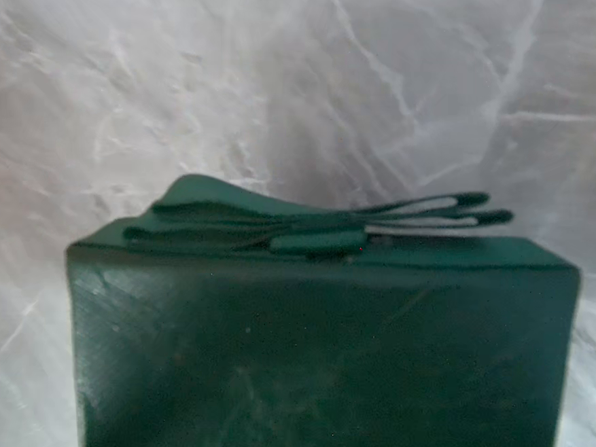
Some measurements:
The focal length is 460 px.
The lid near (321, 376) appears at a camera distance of 0.07 metres.
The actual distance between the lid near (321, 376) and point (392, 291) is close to 0.02 metres.
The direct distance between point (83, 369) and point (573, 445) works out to 0.14 metres.
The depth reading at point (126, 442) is 0.08 metres.
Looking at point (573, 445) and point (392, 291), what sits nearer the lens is point (392, 291).
